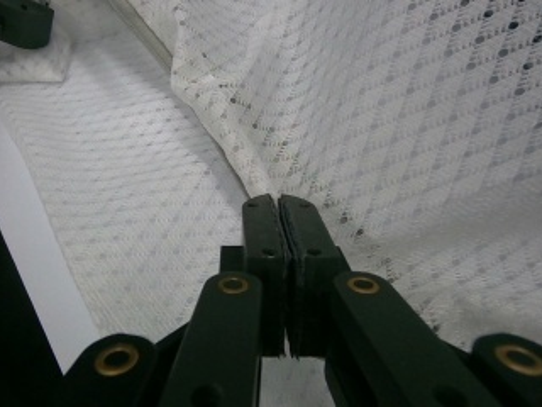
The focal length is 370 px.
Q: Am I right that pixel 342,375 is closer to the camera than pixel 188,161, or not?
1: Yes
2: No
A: 1
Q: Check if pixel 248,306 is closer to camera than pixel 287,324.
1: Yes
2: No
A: 1
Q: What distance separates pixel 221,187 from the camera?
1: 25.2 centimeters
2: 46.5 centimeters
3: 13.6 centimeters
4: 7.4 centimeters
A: 3
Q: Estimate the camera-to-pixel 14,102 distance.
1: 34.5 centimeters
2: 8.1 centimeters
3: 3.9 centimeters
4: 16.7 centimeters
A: 4
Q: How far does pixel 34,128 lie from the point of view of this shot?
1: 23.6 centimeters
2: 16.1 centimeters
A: 2
